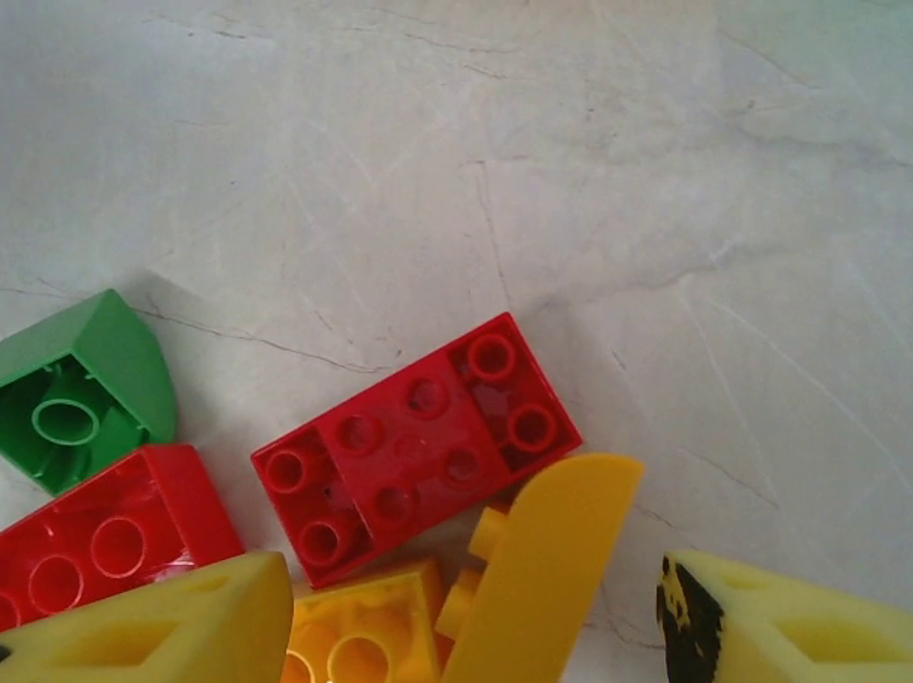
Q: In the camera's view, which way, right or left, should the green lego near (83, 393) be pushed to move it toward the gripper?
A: Right.
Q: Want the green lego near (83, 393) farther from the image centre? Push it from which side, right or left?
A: Right.
